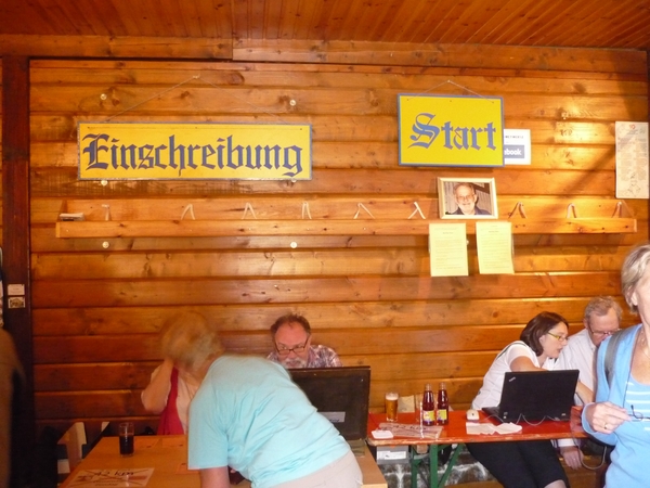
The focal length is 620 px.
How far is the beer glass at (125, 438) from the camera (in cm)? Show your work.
Endpoints: (125, 421), (127, 455)
Actual size ~ 14.1 cm
Size in pixels = sqrt((127 - 125)**2 + (455 - 421)**2) = 34 px
Depth = focal length * actual size / size in pixels = 620 * 14.1 / 34 = 257.1 cm
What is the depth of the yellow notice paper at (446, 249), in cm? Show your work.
Endpoints: (448, 222), (448, 276)
Actual size ~ 30.3 cm
Size in pixels = 276 - 222 = 54 px
Depth = focal length * actual size / size in pixels = 620 * 30.3 / 54 = 347.9 cm
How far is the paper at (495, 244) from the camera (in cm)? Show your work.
Endpoints: (495, 220), (495, 274)
Actual size ~ 30.7 cm
Size in pixels = 274 - 220 = 54 px
Depth = focal length * actual size / size in pixels = 620 * 30.7 / 54 = 352.5 cm
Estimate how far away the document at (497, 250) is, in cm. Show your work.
Endpoints: (495, 220), (495, 274)
Actual size ~ 30.7 cm
Size in pixels = 274 - 220 = 54 px
Depth = focal length * actual size / size in pixels = 620 * 30.7 / 54 = 352.5 cm
